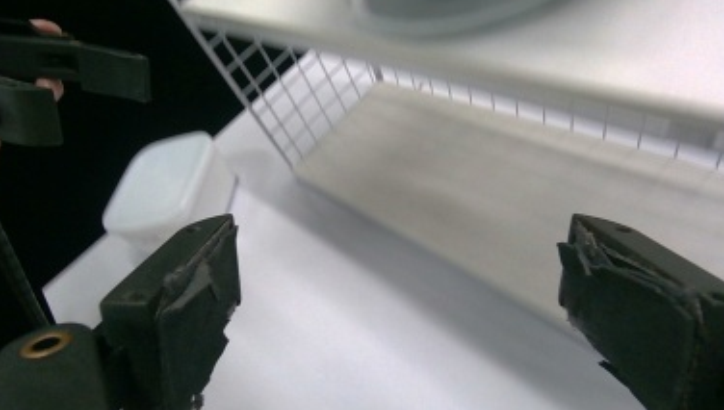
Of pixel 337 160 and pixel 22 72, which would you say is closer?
pixel 22 72

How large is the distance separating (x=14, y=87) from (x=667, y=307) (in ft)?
0.70

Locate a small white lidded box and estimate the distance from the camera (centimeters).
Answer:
(162, 185), 42.8 centimeters

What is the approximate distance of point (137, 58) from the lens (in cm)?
22.7

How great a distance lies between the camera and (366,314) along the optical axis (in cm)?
33.0

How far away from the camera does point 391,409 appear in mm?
281

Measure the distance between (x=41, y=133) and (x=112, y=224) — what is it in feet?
0.93

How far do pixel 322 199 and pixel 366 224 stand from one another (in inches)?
2.51

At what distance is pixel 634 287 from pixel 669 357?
0.01 meters

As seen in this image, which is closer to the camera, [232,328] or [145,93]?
[145,93]

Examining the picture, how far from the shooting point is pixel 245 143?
1.734 ft

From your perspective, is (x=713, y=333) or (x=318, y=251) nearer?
(x=713, y=333)

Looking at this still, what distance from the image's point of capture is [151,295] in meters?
0.07

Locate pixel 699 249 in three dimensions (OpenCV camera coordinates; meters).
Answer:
(0.213, 0.028, 0.260)

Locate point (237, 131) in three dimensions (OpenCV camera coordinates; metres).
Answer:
(-0.163, -0.096, 0.550)

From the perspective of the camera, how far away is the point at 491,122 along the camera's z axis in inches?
15.23

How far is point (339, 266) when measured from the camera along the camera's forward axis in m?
0.37

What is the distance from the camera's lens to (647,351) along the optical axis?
0.07 m
